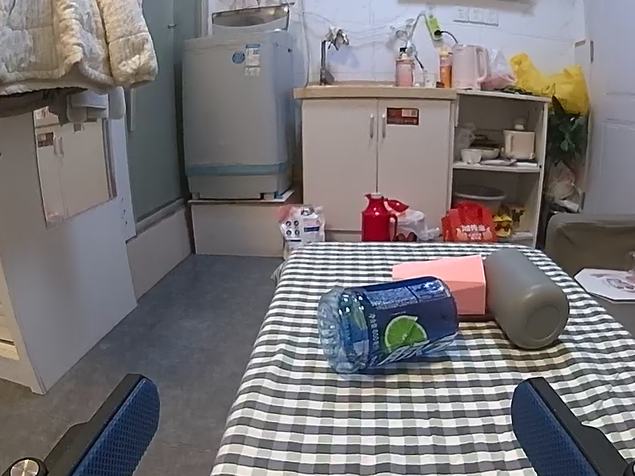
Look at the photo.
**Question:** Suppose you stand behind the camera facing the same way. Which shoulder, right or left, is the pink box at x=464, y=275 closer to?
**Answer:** right

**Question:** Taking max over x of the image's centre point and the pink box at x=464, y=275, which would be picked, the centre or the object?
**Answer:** the object

